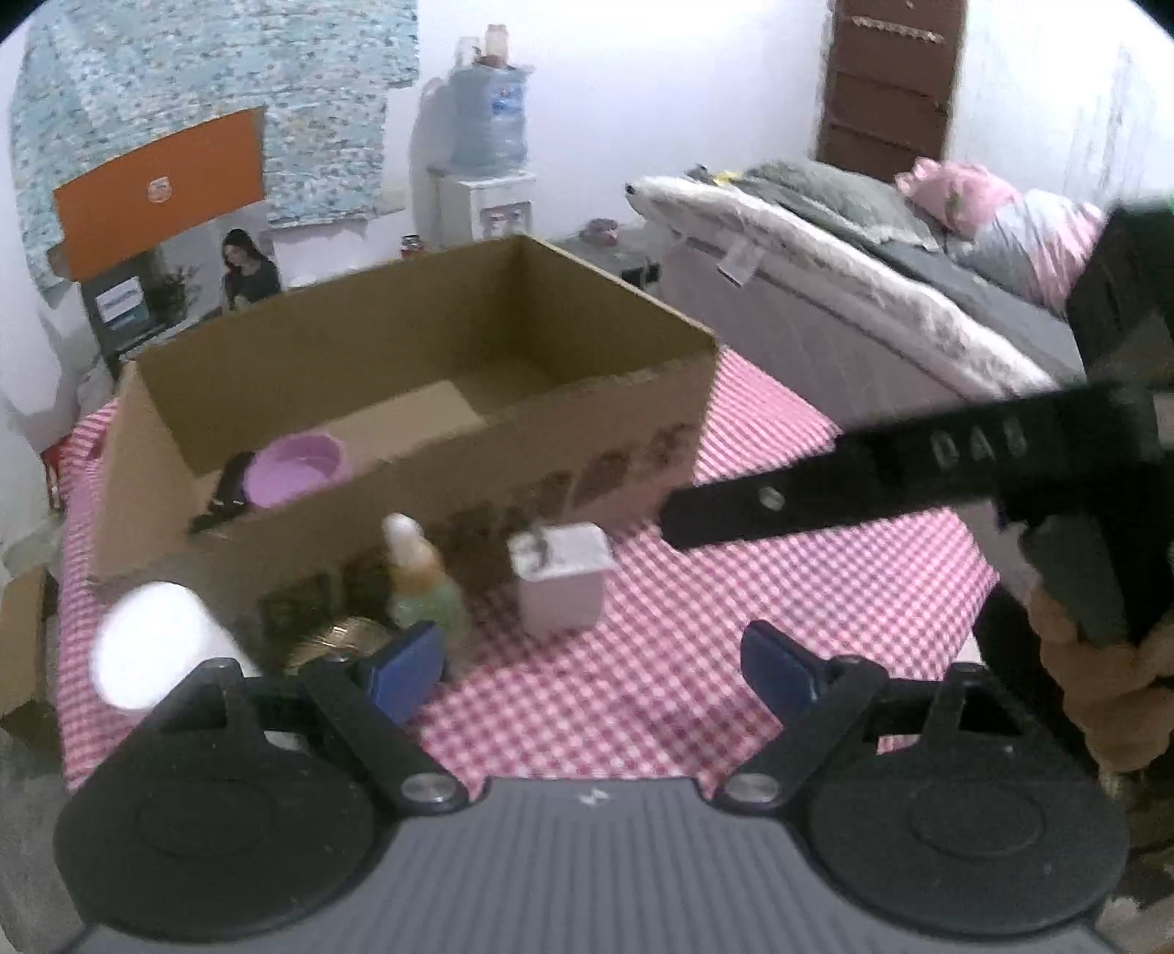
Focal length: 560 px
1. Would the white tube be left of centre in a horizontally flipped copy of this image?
no
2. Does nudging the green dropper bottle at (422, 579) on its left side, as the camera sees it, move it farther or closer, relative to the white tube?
farther
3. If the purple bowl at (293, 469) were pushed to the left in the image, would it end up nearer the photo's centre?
no
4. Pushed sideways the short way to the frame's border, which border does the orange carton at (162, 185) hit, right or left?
left
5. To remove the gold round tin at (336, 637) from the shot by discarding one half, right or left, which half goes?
left
